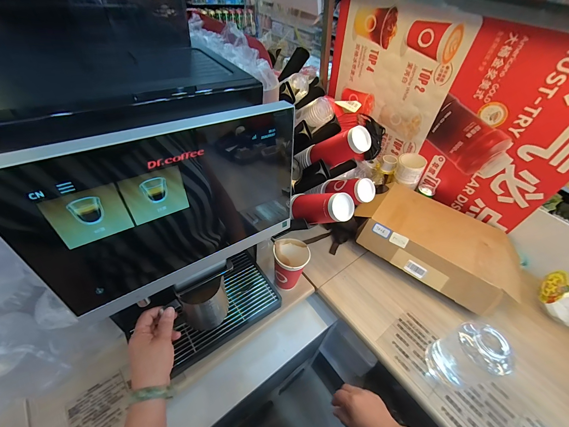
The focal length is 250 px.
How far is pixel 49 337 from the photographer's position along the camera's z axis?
45.1 cm

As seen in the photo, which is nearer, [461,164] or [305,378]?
[461,164]

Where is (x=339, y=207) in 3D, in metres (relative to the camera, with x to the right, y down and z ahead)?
(0.119, -0.013, 0.543)

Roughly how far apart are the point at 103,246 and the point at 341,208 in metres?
0.471

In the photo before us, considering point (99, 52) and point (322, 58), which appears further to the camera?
point (322, 58)

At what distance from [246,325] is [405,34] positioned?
0.897 metres

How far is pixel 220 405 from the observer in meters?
0.534

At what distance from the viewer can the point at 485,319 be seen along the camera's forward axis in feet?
2.116

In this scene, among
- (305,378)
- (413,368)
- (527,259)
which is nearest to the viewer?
(413,368)

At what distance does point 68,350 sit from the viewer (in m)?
0.483

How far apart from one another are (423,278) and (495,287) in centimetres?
15.7

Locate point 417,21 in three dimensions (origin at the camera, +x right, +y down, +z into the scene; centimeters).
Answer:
(36.6, -52.7, 69.3)

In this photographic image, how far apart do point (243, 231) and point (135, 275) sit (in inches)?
13.72

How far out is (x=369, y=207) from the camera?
762 millimetres

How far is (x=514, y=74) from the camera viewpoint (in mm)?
583

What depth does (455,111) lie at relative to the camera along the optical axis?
721mm

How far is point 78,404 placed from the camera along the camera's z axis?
468 millimetres

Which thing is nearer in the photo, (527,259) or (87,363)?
(87,363)

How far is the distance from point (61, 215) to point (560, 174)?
0.956 meters

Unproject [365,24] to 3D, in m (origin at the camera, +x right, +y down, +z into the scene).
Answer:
(0.260, -0.603, 0.807)

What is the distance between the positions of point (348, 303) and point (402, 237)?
0.234 m

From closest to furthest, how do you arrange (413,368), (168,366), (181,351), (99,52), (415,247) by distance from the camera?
(99,52), (168,366), (181,351), (413,368), (415,247)

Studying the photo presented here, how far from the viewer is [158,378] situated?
0.379 m
